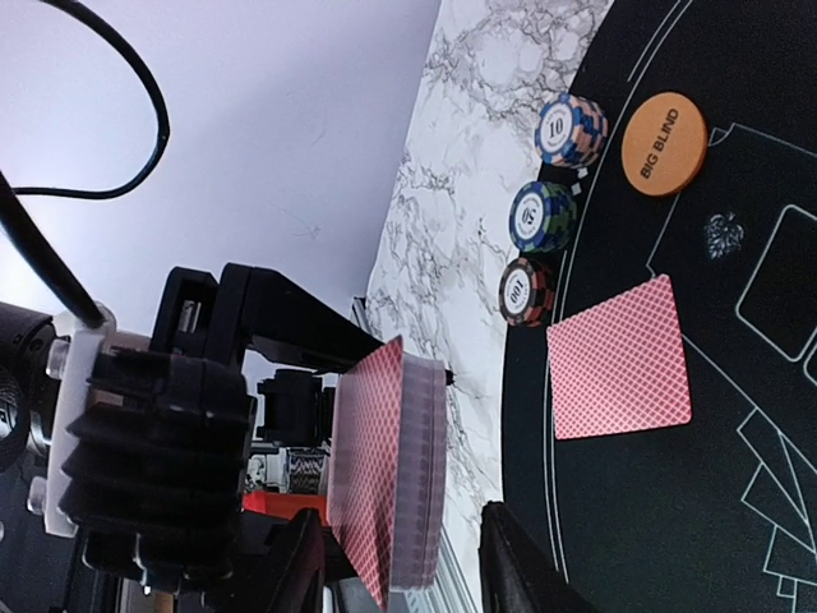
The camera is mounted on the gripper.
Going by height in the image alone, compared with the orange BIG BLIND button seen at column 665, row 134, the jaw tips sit lower.
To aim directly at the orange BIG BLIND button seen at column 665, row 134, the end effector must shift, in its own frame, up.
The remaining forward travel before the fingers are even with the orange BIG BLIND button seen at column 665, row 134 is 11.4 cm.
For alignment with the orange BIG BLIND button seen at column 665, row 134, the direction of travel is right.
